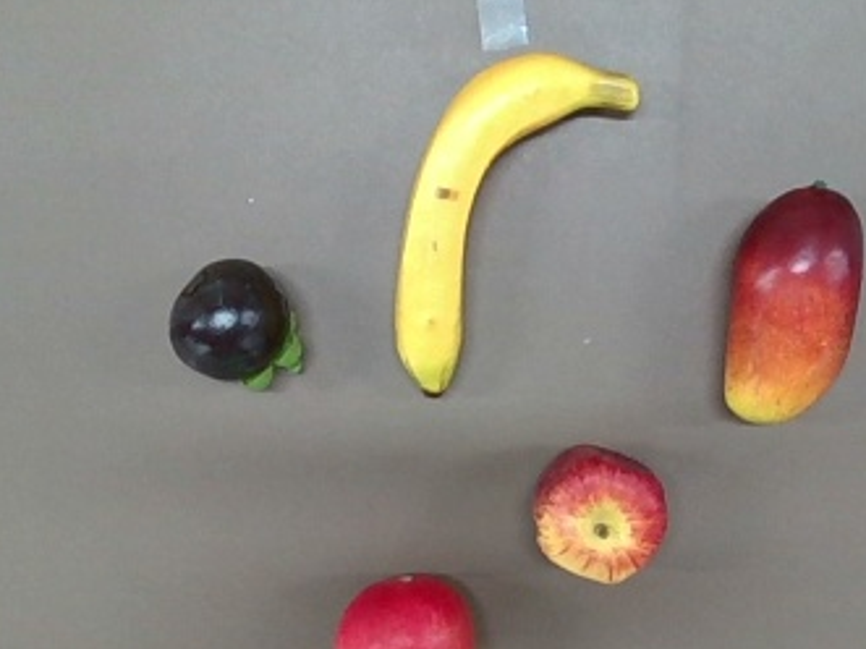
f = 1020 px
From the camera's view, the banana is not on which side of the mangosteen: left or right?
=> Left
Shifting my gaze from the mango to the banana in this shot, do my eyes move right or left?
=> Left
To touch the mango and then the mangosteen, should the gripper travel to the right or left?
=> Left
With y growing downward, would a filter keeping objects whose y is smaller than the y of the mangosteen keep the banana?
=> Yes
